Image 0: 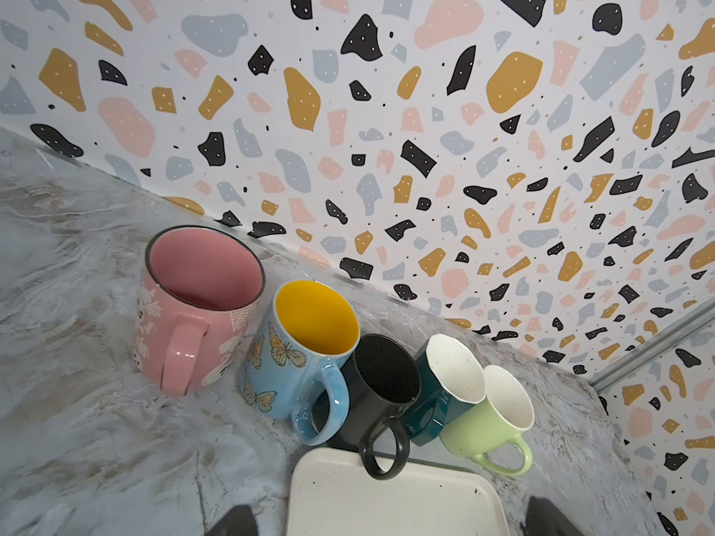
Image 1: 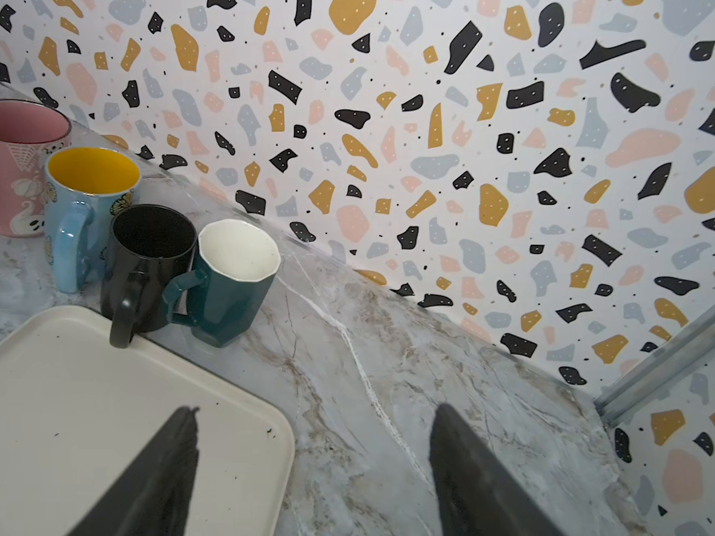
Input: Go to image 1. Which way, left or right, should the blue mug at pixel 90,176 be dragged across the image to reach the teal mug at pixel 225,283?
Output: right
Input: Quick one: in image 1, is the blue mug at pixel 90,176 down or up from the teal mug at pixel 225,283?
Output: up
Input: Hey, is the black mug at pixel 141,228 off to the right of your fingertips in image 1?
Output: no
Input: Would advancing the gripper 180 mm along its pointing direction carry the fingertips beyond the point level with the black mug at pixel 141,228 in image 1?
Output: no
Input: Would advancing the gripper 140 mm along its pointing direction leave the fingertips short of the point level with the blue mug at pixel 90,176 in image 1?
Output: yes
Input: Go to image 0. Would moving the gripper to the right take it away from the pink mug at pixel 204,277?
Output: yes
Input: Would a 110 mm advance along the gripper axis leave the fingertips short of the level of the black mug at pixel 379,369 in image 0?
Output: yes
